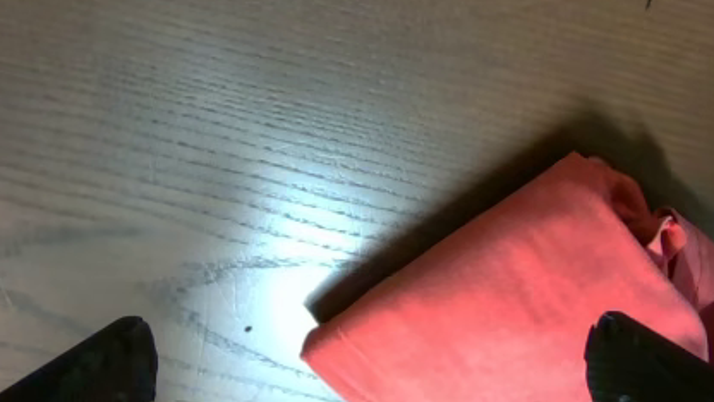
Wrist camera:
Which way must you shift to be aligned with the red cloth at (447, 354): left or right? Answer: right
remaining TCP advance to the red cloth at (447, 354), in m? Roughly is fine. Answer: 0.11 meters
